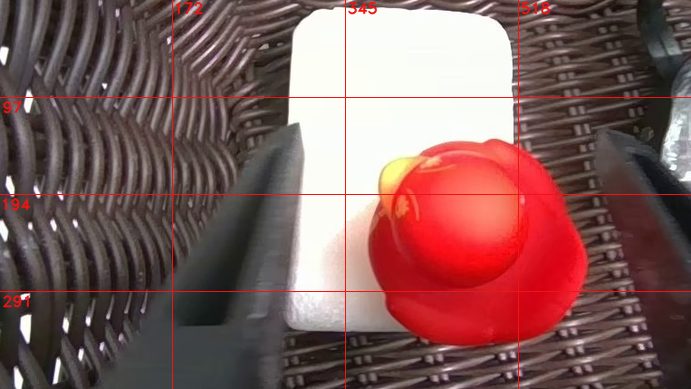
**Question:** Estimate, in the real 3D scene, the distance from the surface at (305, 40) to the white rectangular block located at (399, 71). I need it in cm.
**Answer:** roughly 2.7 centimetres

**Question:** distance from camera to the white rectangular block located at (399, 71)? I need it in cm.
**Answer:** roughly 15.4 centimetres

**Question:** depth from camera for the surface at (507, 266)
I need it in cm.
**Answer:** roughly 10.9 centimetres

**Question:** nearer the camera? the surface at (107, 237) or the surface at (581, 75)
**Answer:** the surface at (107, 237)

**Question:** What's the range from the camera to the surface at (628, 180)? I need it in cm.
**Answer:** roughly 11.3 centimetres

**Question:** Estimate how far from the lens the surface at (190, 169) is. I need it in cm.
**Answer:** roughly 16.3 centimetres

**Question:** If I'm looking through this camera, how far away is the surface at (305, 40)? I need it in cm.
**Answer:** roughly 15.7 centimetres

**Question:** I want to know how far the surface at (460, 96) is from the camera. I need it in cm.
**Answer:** roughly 15.3 centimetres

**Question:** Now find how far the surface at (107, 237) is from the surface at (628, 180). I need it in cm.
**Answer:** roughly 10.7 centimetres

